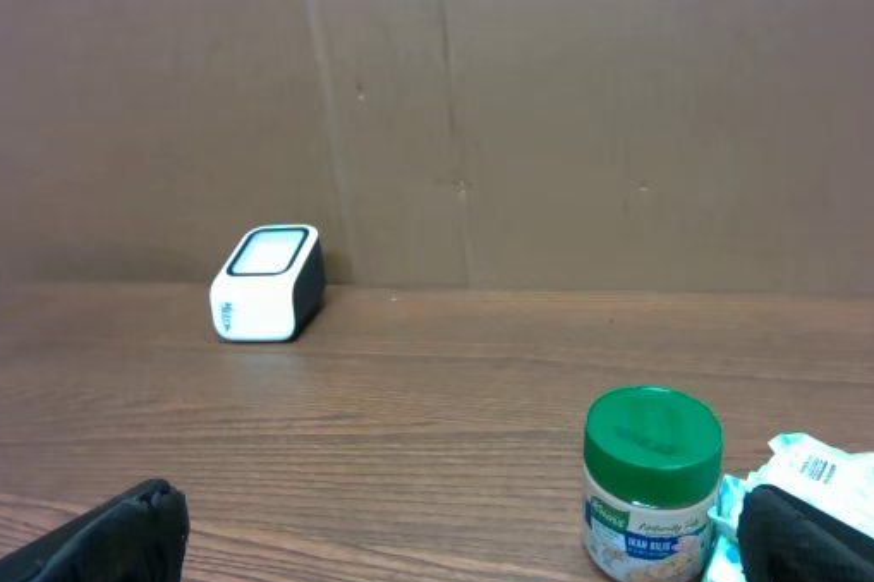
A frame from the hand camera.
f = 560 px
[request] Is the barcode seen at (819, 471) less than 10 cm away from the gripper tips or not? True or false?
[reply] False.
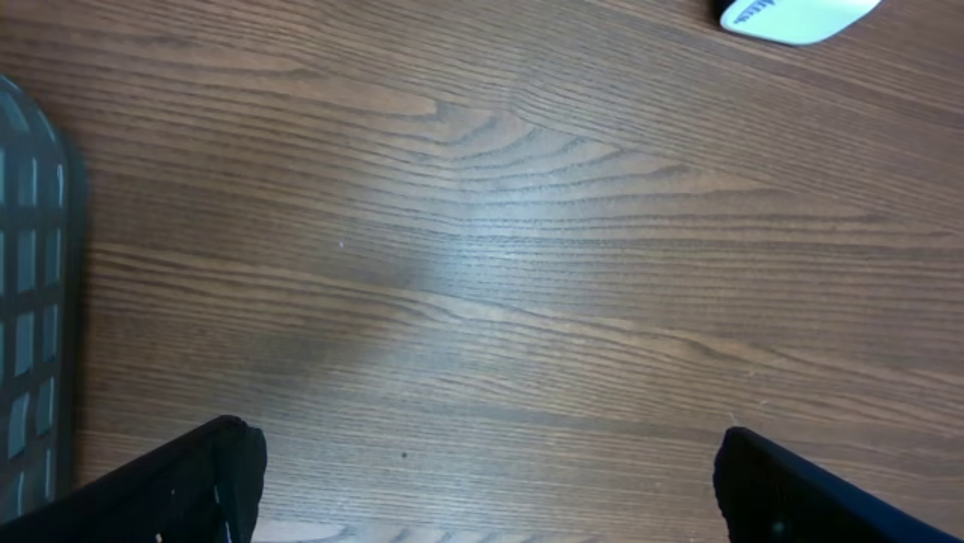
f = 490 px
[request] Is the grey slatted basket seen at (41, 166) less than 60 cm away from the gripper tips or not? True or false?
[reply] True.
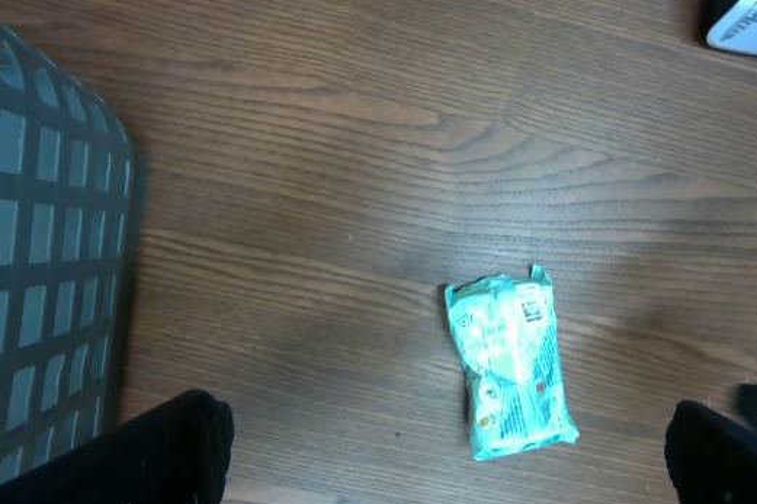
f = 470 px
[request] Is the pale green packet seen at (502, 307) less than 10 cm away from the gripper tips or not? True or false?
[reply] False.
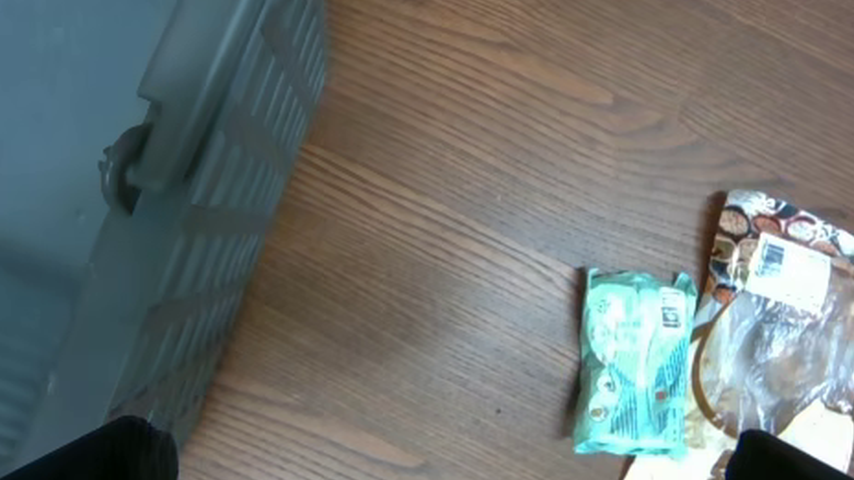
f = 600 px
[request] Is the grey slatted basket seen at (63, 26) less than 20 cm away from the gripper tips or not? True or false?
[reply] False.
